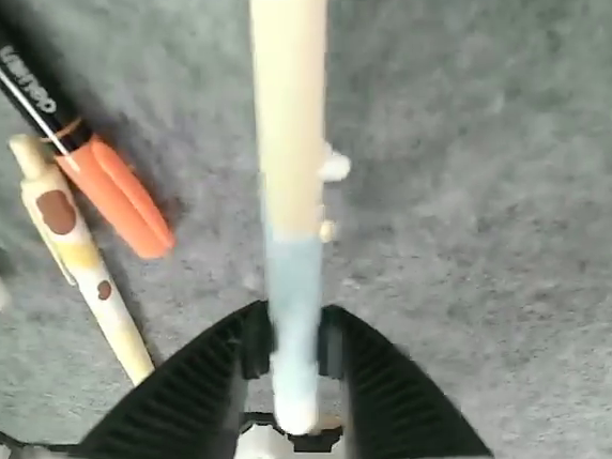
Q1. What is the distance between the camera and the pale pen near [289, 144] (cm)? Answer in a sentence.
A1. In this image, the depth of the pale pen near [289, 144] is roughly 9.2cm.

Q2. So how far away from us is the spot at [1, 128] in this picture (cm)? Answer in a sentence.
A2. From the viewpoint of this photo, the spot at [1, 128] is 12.8cm away.

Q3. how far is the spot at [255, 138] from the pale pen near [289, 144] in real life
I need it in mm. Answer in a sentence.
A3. In the real scene, the pale pen near [289, 144] and the spot at [255, 138] are separated by 38mm, point to point.

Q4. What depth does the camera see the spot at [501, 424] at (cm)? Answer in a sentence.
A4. The range from the camera to the spot at [501, 424] is 23.7cm.

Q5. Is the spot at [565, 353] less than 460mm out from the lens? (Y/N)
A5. Y

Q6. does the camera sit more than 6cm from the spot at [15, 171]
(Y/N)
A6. Y

